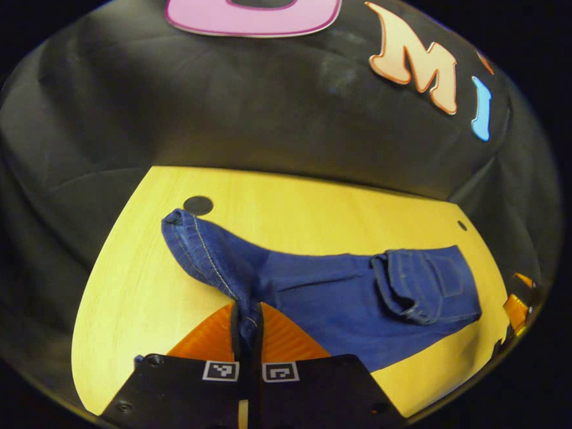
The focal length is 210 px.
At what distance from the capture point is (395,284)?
275 millimetres

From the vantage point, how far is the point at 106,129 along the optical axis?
26.5 centimetres

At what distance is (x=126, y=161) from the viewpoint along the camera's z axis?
34.4 cm

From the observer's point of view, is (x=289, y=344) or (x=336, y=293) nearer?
(x=289, y=344)

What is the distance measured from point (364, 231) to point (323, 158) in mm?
201

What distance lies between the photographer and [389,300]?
0.262 meters

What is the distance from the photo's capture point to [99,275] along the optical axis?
202 millimetres

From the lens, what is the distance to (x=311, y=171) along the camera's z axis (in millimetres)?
482

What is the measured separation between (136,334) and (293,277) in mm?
228

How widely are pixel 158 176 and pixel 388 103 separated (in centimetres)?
53.3

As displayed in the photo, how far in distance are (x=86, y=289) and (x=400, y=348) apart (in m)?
0.466

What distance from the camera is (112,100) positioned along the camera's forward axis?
8.83 inches

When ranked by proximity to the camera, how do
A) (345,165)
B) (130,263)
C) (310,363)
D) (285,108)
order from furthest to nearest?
1. (345,165)
2. (285,108)
3. (130,263)
4. (310,363)

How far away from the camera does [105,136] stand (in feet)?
0.905

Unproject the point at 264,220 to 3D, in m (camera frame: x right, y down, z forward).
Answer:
(-0.038, 0.013, 0.369)

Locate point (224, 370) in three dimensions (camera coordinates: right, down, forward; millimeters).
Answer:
(-20, 69, 57)

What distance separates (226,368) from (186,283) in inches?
8.76

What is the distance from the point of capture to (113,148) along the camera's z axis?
0.305 m

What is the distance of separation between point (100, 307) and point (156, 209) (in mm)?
221

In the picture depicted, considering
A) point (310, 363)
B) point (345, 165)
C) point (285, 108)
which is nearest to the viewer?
point (310, 363)

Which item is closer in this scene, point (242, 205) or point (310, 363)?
point (310, 363)

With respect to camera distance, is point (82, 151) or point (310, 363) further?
point (82, 151)

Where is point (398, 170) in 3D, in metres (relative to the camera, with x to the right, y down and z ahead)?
(0.322, -0.140, 0.514)
